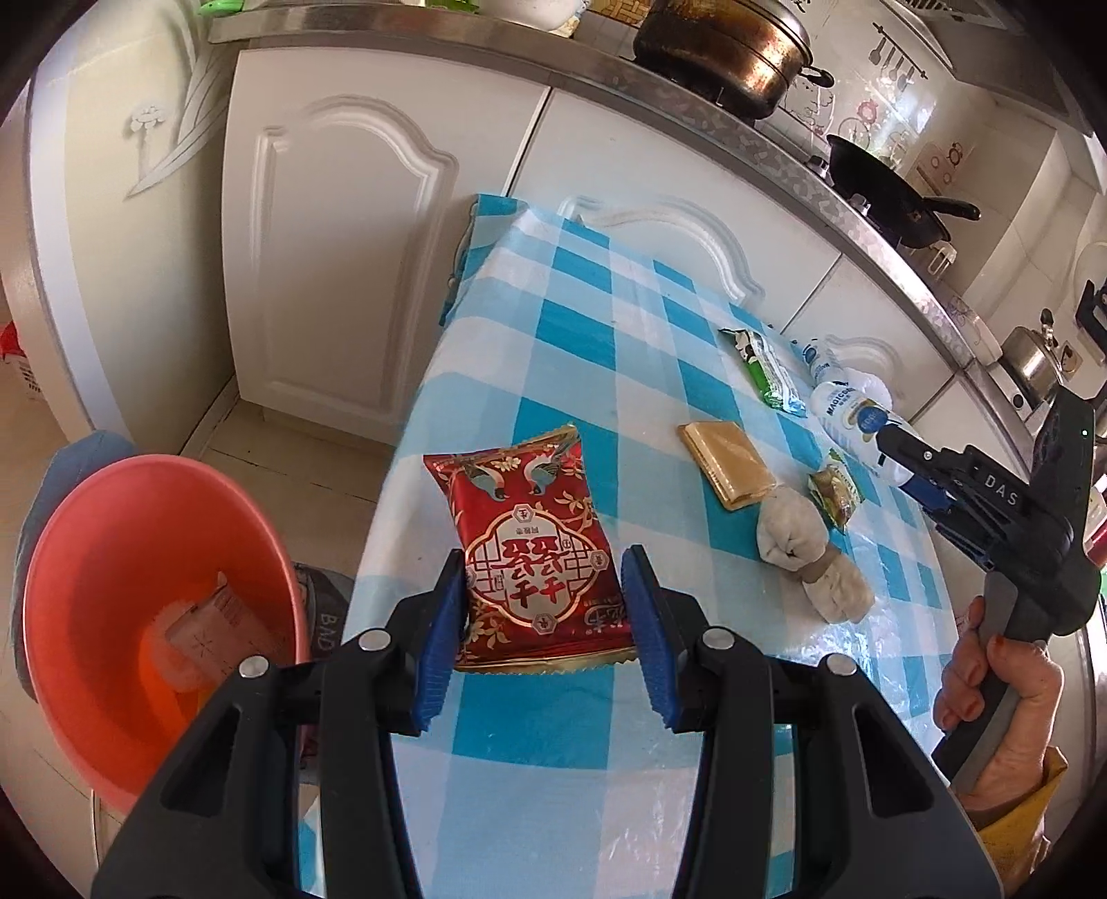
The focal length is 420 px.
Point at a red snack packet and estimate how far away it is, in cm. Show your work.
Location: (547, 606)
Endpoints: (466, 570), (607, 540)
Span in the image = √((607 - 466)² + (570 - 540)²) = 144 px
Physical span ≈ 3.9 cm
Depth = focal length · physical span / span in the image = 420 · 3.9 / 144 = 11.4 cm
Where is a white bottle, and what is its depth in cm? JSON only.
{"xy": [851, 420], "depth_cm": 22.1}
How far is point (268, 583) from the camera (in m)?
0.248
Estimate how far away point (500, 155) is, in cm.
37.5
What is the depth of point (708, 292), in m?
0.466
